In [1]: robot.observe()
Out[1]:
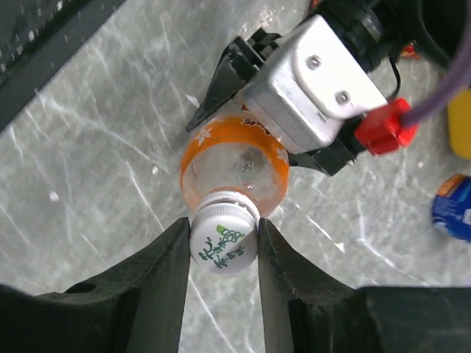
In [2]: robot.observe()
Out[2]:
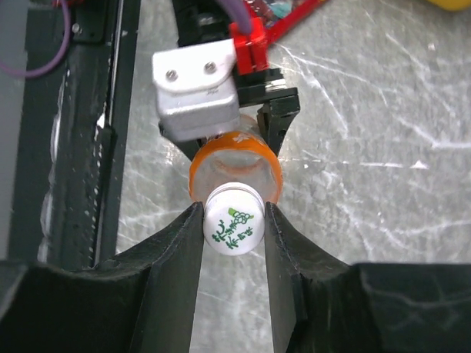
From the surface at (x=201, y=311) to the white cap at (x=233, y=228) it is 31.8cm.
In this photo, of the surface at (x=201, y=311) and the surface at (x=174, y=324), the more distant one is the surface at (x=201, y=311).
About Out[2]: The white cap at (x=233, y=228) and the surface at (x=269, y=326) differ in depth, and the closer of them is the white cap at (x=233, y=228).
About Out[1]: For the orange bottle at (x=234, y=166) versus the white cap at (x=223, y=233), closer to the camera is the white cap.
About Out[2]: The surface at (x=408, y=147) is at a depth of 42.0cm.
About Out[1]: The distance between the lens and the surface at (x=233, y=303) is 45.8cm.
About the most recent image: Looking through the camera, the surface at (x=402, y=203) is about 41.5cm away.
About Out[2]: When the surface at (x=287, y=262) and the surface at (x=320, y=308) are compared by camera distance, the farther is the surface at (x=287, y=262).
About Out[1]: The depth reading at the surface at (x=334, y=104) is 14.5cm.
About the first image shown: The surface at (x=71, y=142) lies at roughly 34.5cm from the camera.
